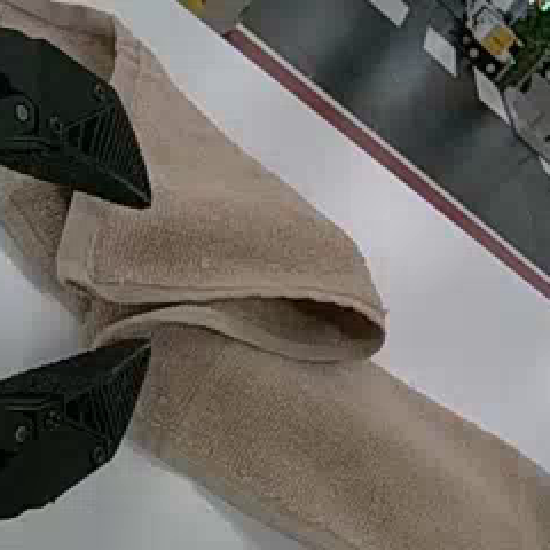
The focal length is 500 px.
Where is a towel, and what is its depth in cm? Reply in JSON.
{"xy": [223, 273], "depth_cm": 23.3}
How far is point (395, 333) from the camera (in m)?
0.36
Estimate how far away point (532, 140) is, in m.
6.25
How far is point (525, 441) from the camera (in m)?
0.38
